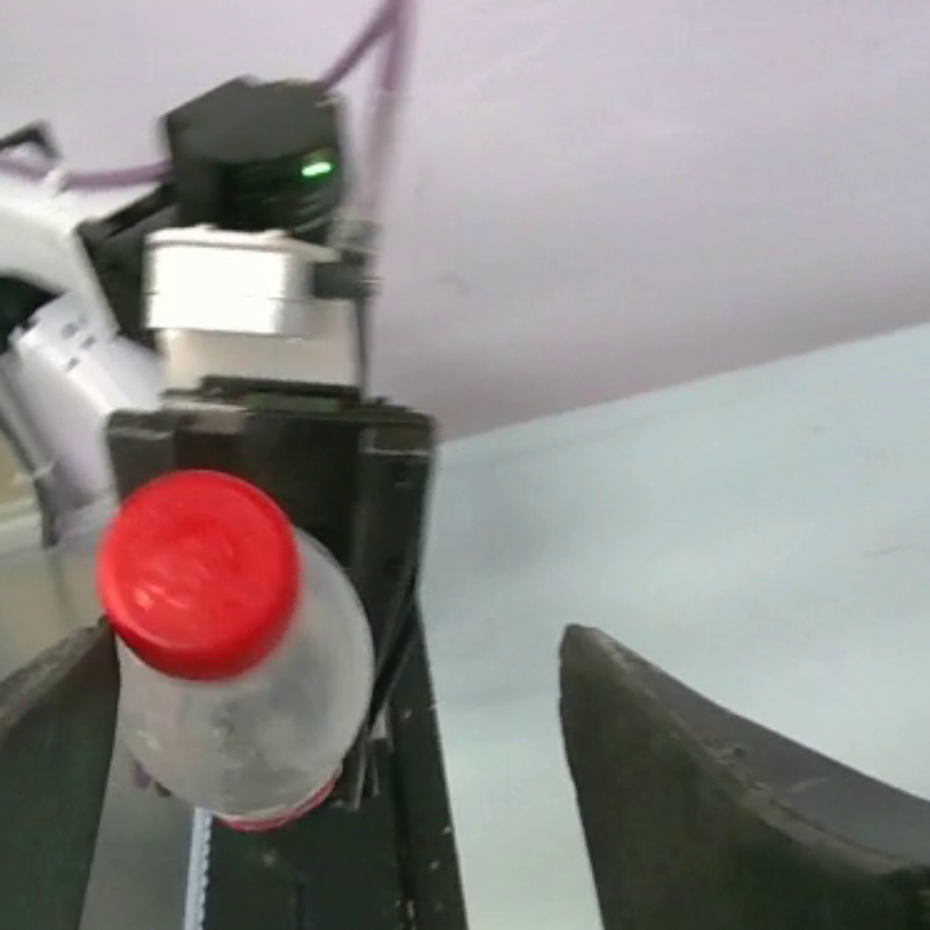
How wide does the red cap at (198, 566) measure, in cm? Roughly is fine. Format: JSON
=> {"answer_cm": 3}
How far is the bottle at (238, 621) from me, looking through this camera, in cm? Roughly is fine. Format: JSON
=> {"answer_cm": 15}
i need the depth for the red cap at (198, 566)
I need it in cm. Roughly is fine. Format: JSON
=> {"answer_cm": 15}
